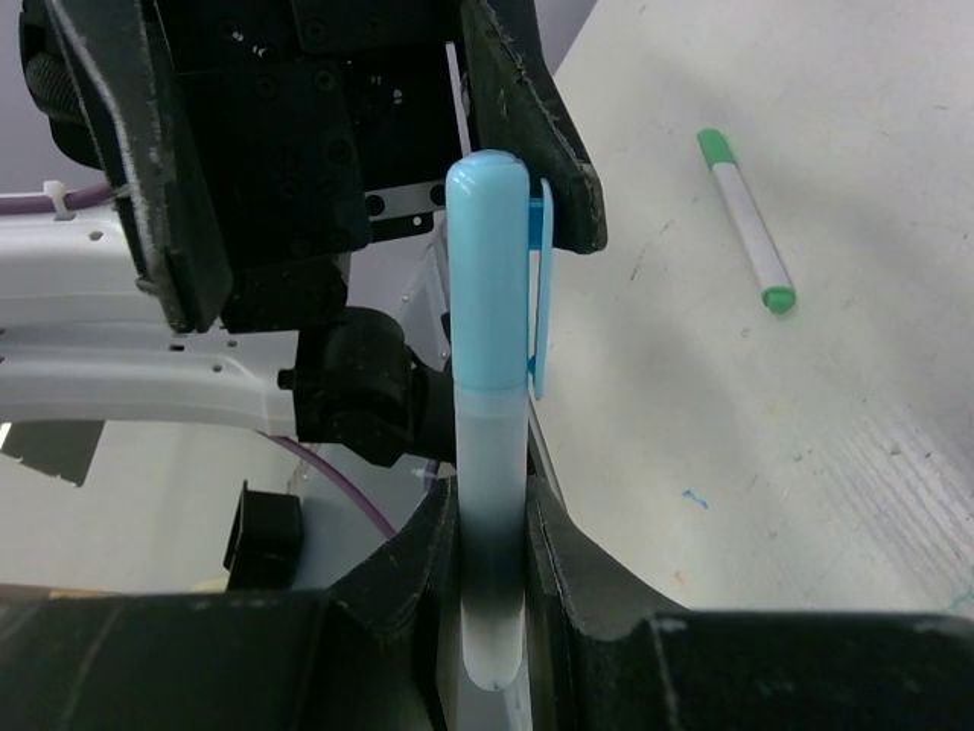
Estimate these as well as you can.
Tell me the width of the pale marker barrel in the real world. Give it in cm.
1.4 centimetres.
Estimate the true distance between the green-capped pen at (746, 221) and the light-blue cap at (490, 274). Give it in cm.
22.6 centimetres.
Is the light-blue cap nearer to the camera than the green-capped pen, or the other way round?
The light-blue cap.
